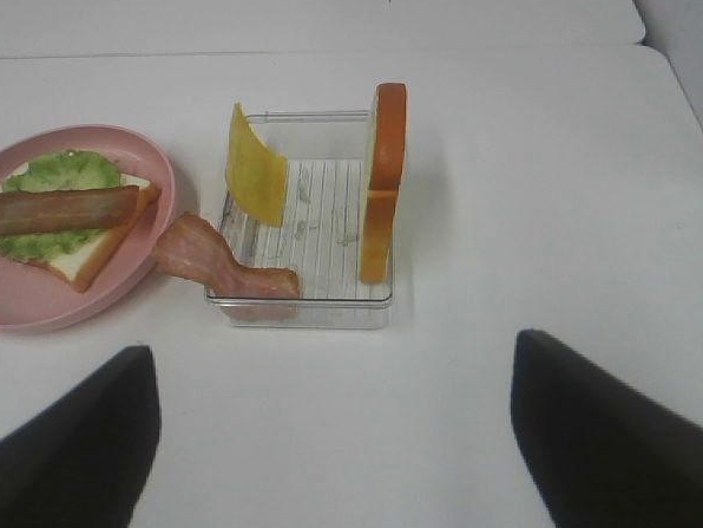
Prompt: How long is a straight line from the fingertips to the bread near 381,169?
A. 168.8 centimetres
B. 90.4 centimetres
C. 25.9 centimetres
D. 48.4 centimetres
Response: C. 25.9 centimetres

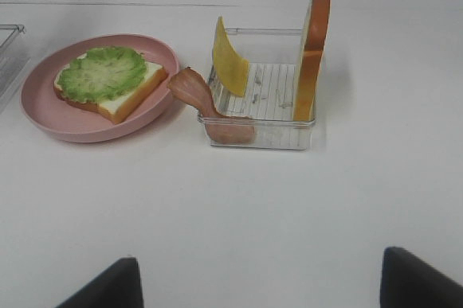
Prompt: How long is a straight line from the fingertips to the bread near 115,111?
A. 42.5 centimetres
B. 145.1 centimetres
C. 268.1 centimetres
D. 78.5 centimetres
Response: A. 42.5 centimetres

